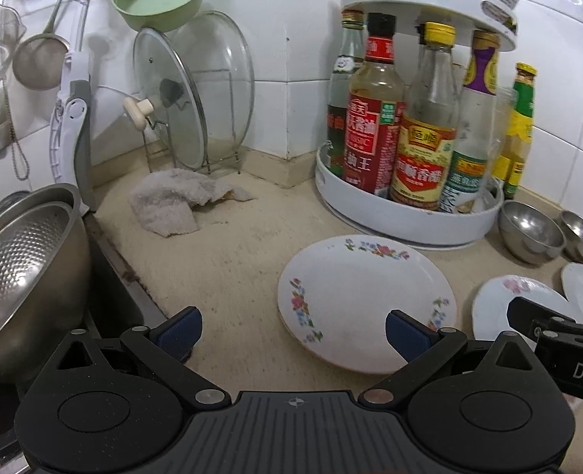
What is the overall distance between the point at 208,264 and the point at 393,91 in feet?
0.90

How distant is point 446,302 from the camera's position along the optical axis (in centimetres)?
24.0

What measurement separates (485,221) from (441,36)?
22.6cm

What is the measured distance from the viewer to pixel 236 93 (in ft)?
1.30

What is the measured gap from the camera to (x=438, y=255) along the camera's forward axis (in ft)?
1.04

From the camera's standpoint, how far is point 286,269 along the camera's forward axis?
279 mm

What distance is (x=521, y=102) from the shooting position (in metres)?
0.30

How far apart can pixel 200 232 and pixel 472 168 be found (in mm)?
346

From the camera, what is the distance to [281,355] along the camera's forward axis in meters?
0.22

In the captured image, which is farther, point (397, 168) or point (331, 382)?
point (397, 168)

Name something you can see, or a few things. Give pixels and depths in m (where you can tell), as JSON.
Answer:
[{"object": "steel basin", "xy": [52, 201], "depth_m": 0.274}, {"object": "counter", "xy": [228, 255], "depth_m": 0.322}, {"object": "perforated strainer", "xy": [25, 255]}, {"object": "multicolour-flowered plate", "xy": [367, 301], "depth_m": 0.257}]

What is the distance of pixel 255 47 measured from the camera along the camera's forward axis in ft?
1.22

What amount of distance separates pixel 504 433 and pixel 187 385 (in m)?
0.08

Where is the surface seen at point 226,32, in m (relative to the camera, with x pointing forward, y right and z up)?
(0.342, -0.099, 0.309)

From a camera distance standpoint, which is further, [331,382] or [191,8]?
[191,8]

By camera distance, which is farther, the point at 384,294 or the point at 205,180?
the point at 205,180

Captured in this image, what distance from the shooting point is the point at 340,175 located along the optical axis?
0.38 meters

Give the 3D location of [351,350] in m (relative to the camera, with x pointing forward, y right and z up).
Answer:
(0.211, 0.047, -0.089)
